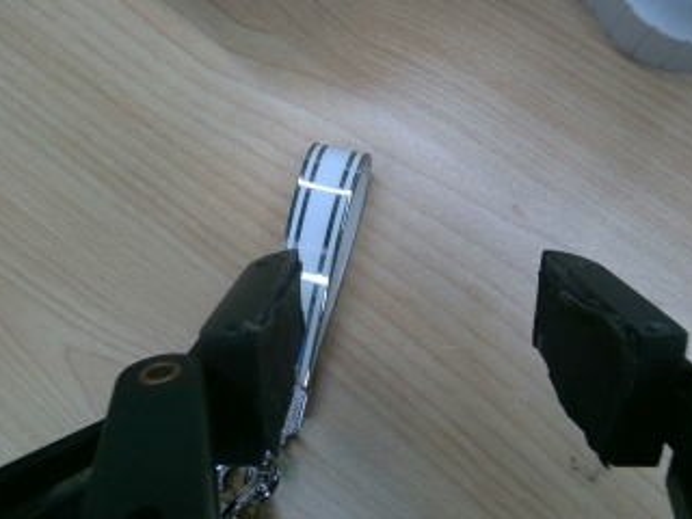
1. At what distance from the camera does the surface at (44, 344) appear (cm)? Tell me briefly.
In this image, the depth of the surface at (44, 344) is roughly 17.0 cm.
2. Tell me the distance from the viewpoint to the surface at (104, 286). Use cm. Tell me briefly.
From the lens, the surface at (104, 286) is about 16.8 cm away.
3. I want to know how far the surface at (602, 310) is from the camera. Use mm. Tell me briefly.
From where the picture was taken, the surface at (602, 310) is about 72 mm away.
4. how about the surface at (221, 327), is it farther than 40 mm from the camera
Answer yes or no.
Yes
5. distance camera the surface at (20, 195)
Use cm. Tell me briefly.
The z-distance from the camera to the surface at (20, 195) is 17.6 cm.
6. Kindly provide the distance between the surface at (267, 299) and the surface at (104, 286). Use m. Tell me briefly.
The surface at (104, 286) lies at a distance from the surface at (267, 299) of about 0.112 m.
